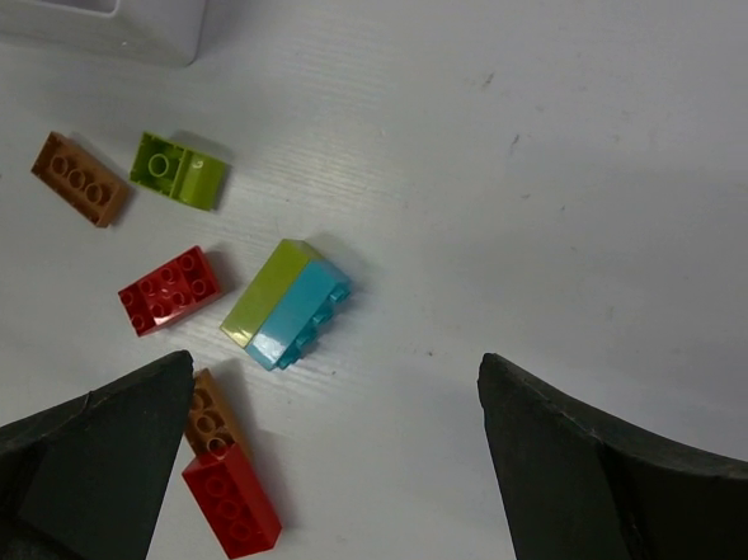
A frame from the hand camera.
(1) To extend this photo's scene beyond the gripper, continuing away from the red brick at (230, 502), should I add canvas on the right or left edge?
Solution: Right
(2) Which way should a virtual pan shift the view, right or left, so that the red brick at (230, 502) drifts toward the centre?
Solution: Left
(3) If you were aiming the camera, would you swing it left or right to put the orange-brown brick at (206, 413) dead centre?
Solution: Left
